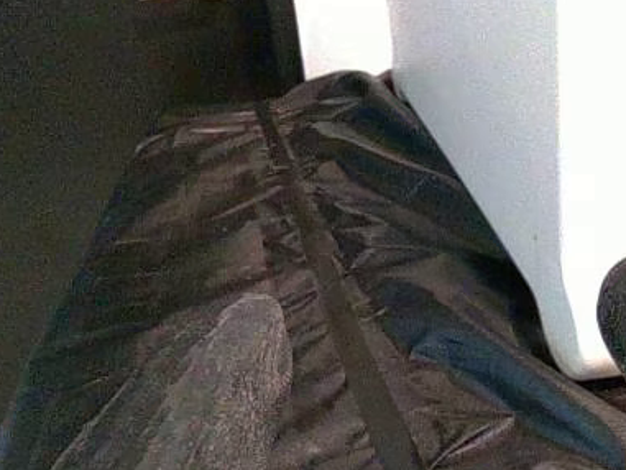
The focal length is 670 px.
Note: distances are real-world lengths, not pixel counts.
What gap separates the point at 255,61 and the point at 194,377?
2.913 ft

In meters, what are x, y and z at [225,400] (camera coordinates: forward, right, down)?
(0.077, -0.010, 0.019)

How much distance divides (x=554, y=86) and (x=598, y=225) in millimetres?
61

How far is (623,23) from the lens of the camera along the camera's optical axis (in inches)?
9.07

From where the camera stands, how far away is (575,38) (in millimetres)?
238

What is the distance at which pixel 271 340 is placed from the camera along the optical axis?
3.82 inches

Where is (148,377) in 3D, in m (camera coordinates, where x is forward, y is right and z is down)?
(0.079, -0.019, 0.016)

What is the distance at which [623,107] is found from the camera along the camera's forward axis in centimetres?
24.6

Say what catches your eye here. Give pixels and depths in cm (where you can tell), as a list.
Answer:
- white tabletop (516, 79): 29.7 cm
- dark door (23, 127)

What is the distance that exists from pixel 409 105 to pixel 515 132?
25.0cm

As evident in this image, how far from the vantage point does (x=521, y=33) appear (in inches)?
11.14

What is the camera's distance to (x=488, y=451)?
21.4 cm

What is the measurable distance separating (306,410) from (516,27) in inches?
7.38

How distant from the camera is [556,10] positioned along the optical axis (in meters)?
0.239

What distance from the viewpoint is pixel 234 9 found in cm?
89.7
